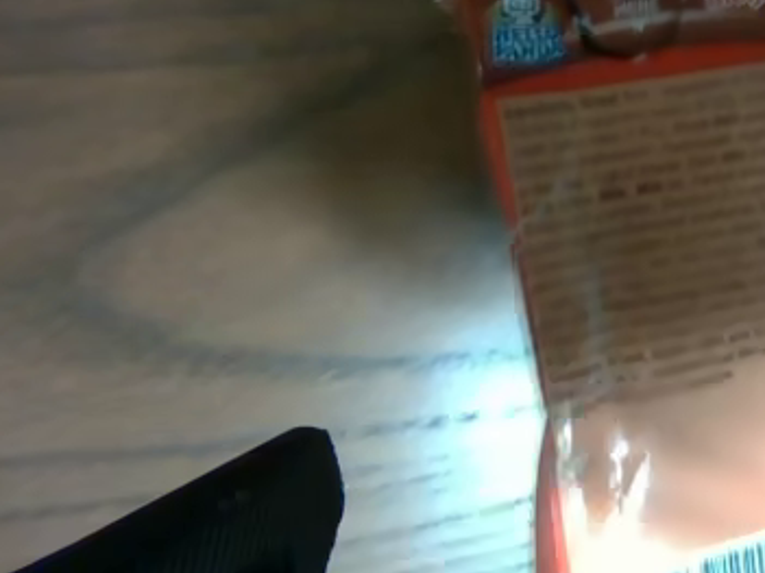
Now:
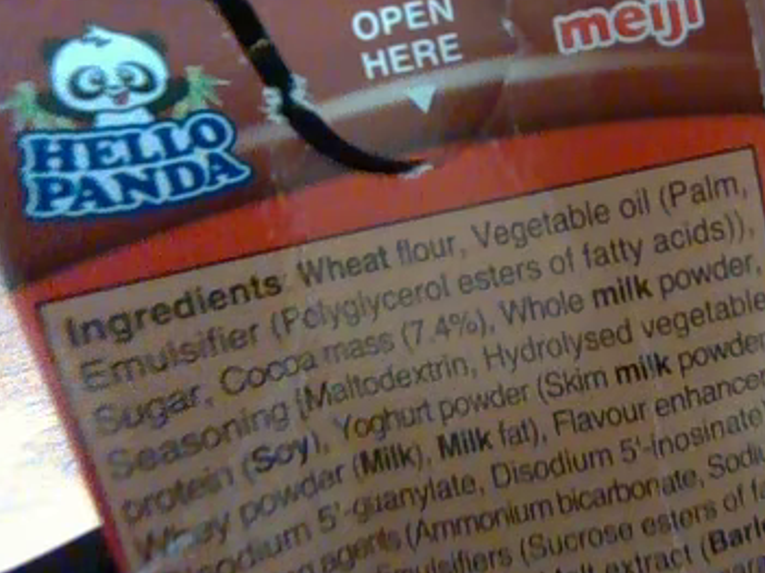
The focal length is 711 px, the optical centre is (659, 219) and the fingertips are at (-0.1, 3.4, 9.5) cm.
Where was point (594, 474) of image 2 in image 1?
[709, 205]
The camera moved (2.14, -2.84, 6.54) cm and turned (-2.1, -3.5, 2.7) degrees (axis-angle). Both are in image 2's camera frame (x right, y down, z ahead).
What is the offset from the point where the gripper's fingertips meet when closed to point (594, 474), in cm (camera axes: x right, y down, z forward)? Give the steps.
In image 1: (709, 205)
Lens distortion: small
Corrected for the turn = (709, 205) rotated by (2.1, 3.5, -2.7) degrees = (752, 175)
Shift in y = 175 - 474 = -299 px
Pixels from centre = 175 - 219 = -44 px
Depth = (focal length * move down - pixels from centre * move ahead) / shift = (711 * (-2.84) - (-44) * 6.54) / (-299) = (-2019.24 - (-287.76)) / (-299) = -1731.48 / (-299) = 5.8 cm
Right of the camera = (x - centre x) * depth / focal length = (594 - 659) * 5.8 / 711 = -0.5 cm
Down from the camera = (y - centre y) * depth / focal length = (474 - 219) * 5.8 / 711 = 2.1 cm
From the fingertips = (right, down, depth) - fingertips = (-0.5, 2.1, 5.8) - (-0.1, 3.4, 9.5) = (-0.4, -1.3, -3.7) cm
Would the fingertips close on that exact spot? no
